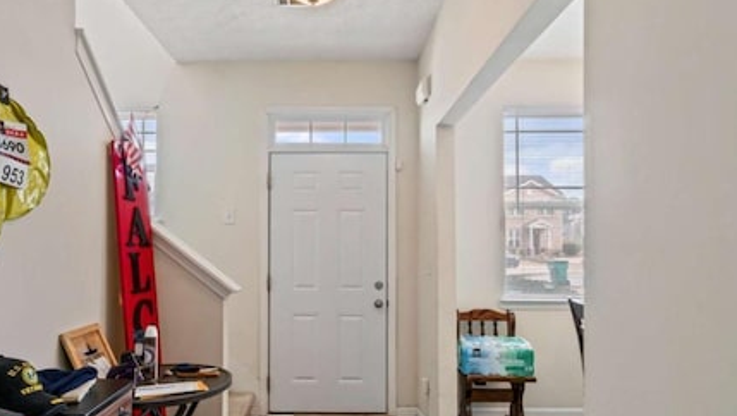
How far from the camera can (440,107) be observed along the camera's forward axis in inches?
133

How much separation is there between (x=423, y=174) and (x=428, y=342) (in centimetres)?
125

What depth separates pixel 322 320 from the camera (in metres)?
4.08

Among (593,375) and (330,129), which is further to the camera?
(330,129)

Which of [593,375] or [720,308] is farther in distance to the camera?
[593,375]

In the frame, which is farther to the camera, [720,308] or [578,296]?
[578,296]

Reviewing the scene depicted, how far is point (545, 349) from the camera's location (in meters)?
4.04

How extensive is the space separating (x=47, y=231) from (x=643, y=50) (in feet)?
6.69

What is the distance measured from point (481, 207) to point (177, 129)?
2.47 meters

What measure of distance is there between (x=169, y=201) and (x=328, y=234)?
129 centimetres

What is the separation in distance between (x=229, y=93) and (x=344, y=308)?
6.35 ft

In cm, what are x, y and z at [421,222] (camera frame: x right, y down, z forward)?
(40, 12, 404)

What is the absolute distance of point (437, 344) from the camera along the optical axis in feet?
11.2

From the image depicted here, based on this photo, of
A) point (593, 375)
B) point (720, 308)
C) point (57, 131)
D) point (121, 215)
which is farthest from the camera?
point (121, 215)

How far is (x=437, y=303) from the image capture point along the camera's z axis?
3.43m

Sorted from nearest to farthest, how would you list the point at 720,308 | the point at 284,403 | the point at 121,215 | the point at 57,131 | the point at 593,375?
the point at 720,308, the point at 593,375, the point at 57,131, the point at 121,215, the point at 284,403

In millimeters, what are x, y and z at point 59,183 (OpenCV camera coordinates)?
(-1257, -99, 2046)

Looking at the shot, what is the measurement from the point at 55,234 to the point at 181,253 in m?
0.81

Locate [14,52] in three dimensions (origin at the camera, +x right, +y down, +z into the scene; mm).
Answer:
(-1263, -551, 1819)

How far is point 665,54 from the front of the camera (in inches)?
44.2

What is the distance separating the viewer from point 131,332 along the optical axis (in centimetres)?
246

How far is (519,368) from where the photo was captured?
11.7 feet

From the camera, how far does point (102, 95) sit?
2.44 meters
